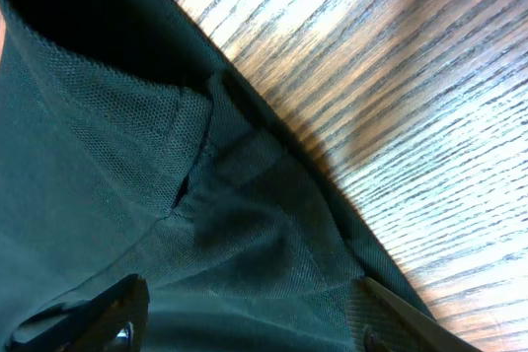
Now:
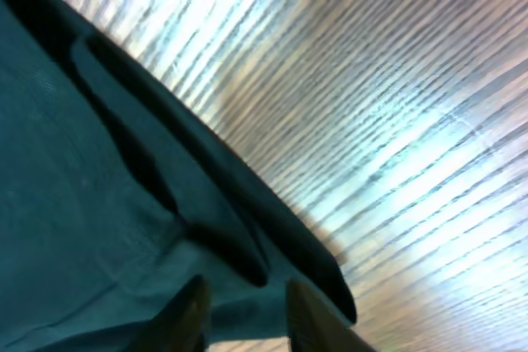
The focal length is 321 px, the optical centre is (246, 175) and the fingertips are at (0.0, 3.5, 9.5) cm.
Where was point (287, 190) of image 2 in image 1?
[397, 250]
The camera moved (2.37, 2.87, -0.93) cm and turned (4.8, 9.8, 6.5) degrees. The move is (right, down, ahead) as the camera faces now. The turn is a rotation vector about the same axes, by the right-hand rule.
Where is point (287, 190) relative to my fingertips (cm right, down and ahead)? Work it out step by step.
In image 1: (397, 250)
Lens distortion: small
Corrected for the turn = (397, 250) rotated by (-4.8, -9.8, -6.5) degrees = (345, 259)
Parallax in y = 259 − 190 = 69 px
Pixels from centre = 259 − 175 = 84 px
Depth = (focal length × move down − pixels from centre × move ahead) / parallax = (321 × 2.87 − 84 × (-0.93)) / 69 = (921.27 − (-78.12)) / 69 = 999.39 / 69 = 14.5 cm
Right of the camera = (x − centre x) × depth / focal length = (287 − 246) × 14.5 / 321 = 1.9 cm
Down from the camera = (y − centre y) × depth / focal length = (190 − 175) × 14.5 / 321 = 0.7 cm
From the fingertips = (right, down, depth) − fingertips = (1.9, 0.7, 14.5) − (0.0, 3.5, 9.5) = (1.9, -2.8, 5.0) cm
Between the fingers? no
